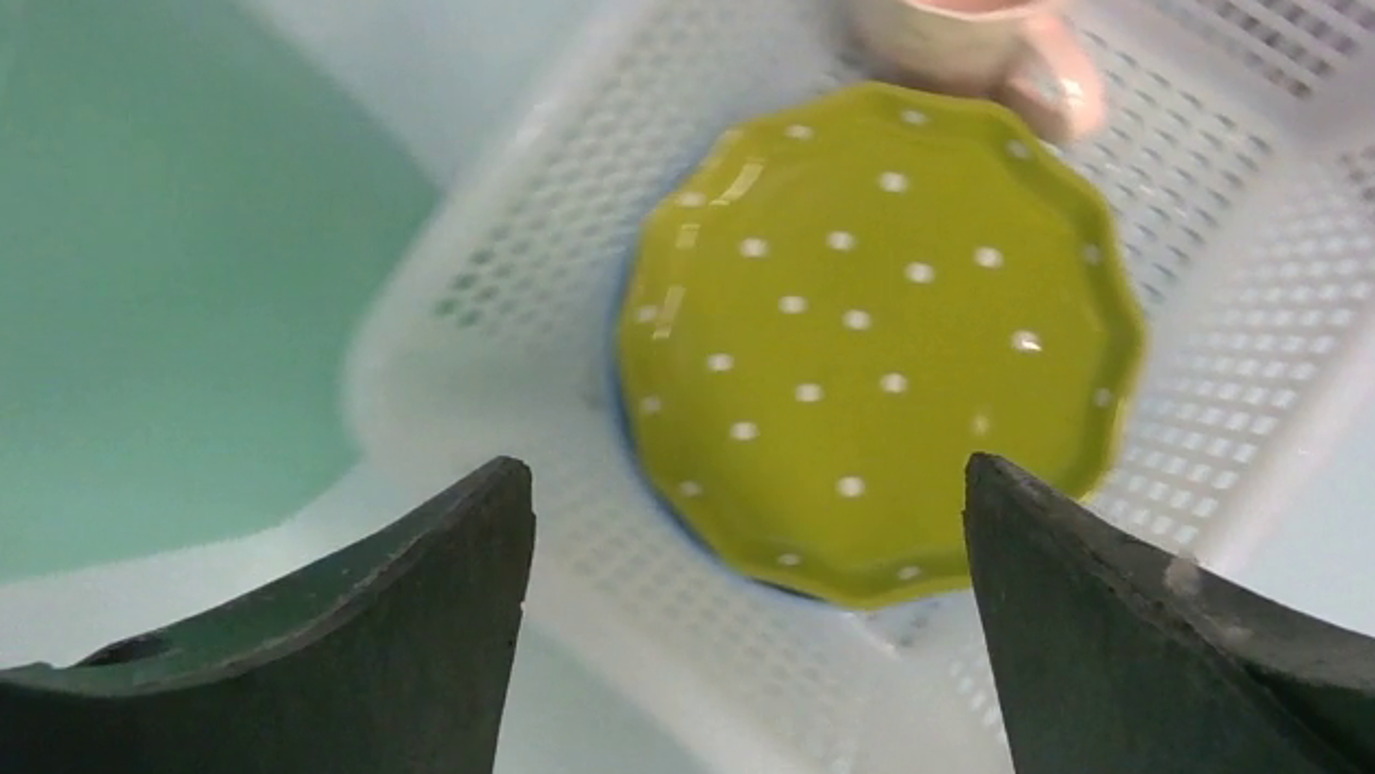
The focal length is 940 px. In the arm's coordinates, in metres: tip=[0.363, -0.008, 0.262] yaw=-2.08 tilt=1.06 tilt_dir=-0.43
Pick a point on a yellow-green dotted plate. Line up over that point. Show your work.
Yellow-green dotted plate: at (881, 321)
Going straight down, the gripper lands at: (828, 506)
Offset right in the image ~ 0.022 m
Offset up in the image ~ 0.071 m
Image right, in the arm's axes = (cos(yaw), sin(yaw)) = (cos(-2.08), sin(-2.08)) = (-0.487, -0.873)
Image up, in the arm's axes = (-sin(yaw), cos(yaw)) = (0.873, -0.487)
Move = offset right * image right + offset up * image up = 0.022 * (-0.487, -0.873) + 0.071 * (0.873, -0.487) = (0.051, -0.054) m
Goal = tip + move = (0.363, -0.008) + (0.051, -0.054) = (0.414, -0.062) m
Length of the move = sqrt(0.051**2 + (-0.054)**2) = 0.074 m
Lined up before the move (within 0.02 m)? 0.074 >= 0.02, so no
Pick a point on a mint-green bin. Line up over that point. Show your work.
Mint-green bin: at (123, 212)
Going straight down, the gripper lands at: (828, 506)
Offset right in the image ~ -0.133 m
Offset up in the image ~ 0.056 m
Image right, in the arm's axes = (cos(yaw), sin(yaw)) = (cos(-2.08), sin(-2.08)) = (-0.487, -0.873)
Image up, in the arm's axes = (-sin(yaw), cos(yaw)) = (0.873, -0.487)
Move = offset right * image right + offset up * image up = -0.133 * (-0.487, -0.873) + 0.056 * (0.873, -0.487) = (0.114, 0.089) m
Goal = tip + move = (0.363, -0.008) + (0.114, 0.089) = (0.477, 0.081) m
Length of the move = sqrt(0.114**2 + 0.089**2) = 0.145 m
Lined up before the move (within 0.02 m)? 0.145 >= 0.02, so no
